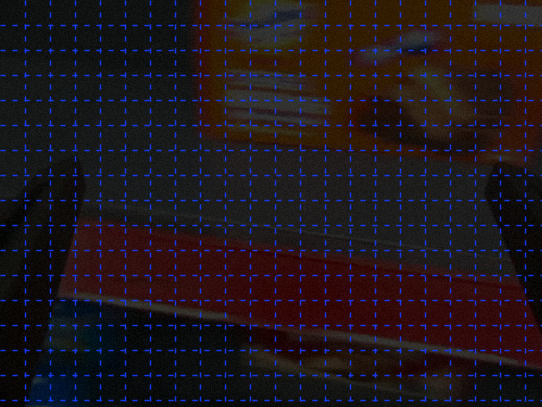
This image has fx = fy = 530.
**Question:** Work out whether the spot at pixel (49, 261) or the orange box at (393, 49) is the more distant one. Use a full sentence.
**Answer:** Ranking the spot at pixel (49, 261) and the orange box at (393, 49) by depth, the farther comes out as the orange box at (393, 49).

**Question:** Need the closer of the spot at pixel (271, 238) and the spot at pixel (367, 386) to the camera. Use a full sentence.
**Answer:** Comparing the spot at pixel (271, 238) and the spot at pixel (367, 386), the smaller distance from the camera belongs to the spot at pixel (271, 238).

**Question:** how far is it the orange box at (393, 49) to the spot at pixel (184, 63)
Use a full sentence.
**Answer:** The real-world distance between the orange box at (393, 49) and the spot at pixel (184, 63) is approximately 0.170 metres.

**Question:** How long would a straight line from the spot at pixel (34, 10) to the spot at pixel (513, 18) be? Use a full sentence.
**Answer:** The real-world distance between the spot at pixel (34, 10) and the spot at pixel (513, 18) is approximately 0.368 metres.

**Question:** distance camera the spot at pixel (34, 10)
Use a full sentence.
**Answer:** The spot at pixel (34, 10) is at a depth of 0.427 metres.

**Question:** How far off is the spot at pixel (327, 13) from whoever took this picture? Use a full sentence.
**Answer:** As far as I can tell, the spot at pixel (327, 13) is 0.253 metres from the camera.

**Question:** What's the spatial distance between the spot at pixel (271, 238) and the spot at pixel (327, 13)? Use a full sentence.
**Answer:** The segment joining the spot at pixel (271, 238) and the spot at pixel (327, 13) has a length of 0.112 metres.

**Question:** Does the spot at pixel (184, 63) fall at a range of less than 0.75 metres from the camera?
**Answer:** yes

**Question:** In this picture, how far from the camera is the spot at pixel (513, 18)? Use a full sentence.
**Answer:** From the viewpoint of this photo, the spot at pixel (513, 18) is 0.242 metres away.

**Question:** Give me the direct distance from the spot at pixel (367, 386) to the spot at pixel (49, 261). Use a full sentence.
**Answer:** The segment joining the spot at pixel (367, 386) and the spot at pixel (49, 261) has a length of 0.608 metres.

